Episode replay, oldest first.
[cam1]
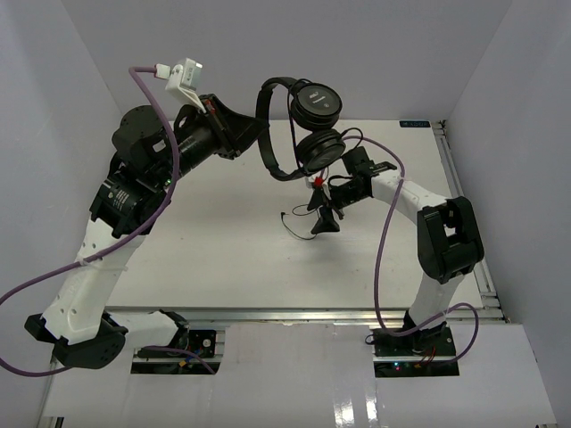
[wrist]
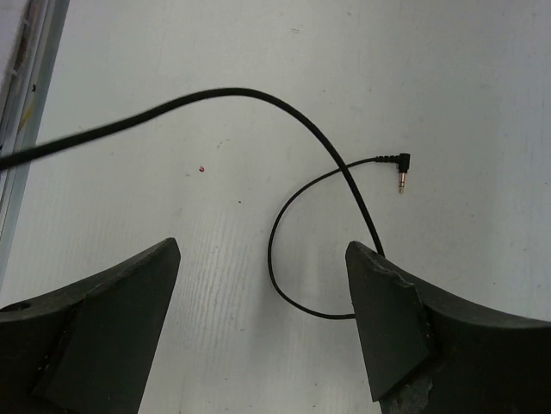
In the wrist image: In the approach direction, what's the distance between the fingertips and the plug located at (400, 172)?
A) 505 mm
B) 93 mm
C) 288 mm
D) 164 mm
B)
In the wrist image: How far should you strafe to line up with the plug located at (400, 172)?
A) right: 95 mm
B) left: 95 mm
A)
